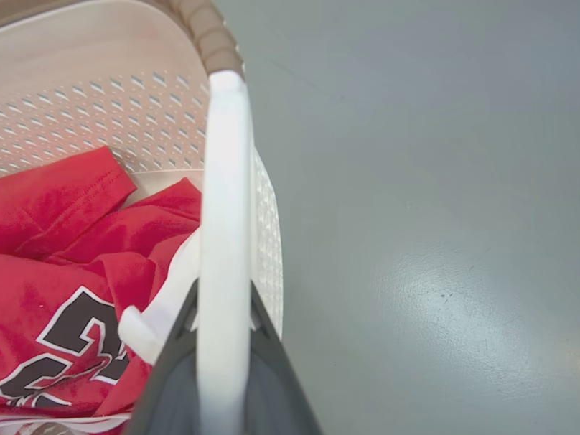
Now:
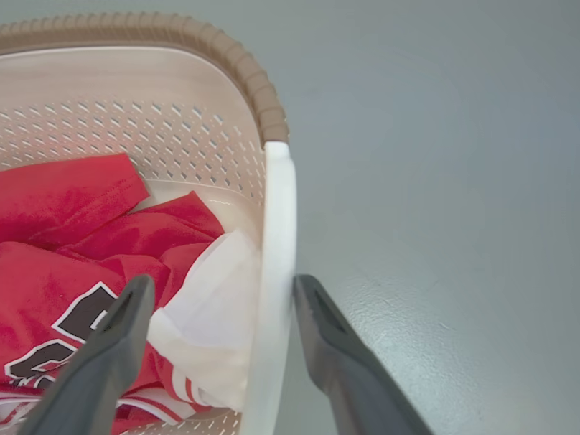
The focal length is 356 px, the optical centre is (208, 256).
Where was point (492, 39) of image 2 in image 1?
out of view
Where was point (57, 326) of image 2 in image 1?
[42, 339]
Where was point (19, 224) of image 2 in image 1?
[0, 235]
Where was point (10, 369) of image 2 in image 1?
[0, 389]
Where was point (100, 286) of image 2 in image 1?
[83, 290]
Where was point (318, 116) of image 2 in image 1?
[312, 73]
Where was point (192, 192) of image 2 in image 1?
[184, 179]
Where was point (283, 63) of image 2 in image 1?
[267, 23]
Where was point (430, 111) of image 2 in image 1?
[444, 43]
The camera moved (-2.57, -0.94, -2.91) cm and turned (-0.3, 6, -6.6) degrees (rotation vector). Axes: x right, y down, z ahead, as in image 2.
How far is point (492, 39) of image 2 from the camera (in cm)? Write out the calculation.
Same point in image 1: out of view, so can't triangulate
Depth by eye ≈ 24.6 cm
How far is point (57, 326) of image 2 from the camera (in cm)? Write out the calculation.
Same point in image 1: (42, 339)
Lens distortion: small
Corrected for the turn = (42, 339) rotated by (0.3, -6, 6.6) degrees = (-15, 319)
Parallax in x = -15 − 57 = -72 px
Pixels from centre = -15 − 208 = -223 px
Depth = (focal length × move right − pixels from centre × move ahead) / parallax = (356 × (-2.57) − (-223) × (-2.91)) / (-72) = (-914.92 − 648.93) / (-72) = -1563.85 / (-72) = 21.7 cm
